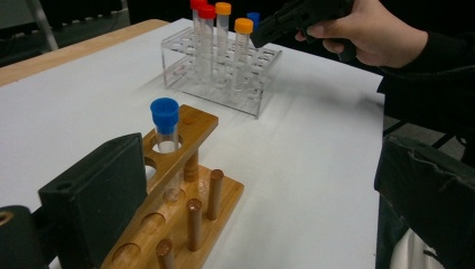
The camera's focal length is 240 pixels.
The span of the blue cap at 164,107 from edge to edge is 1.4 cm.
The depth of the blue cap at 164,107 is 14.4 cm.
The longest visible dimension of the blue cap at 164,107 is 2.2 cm.
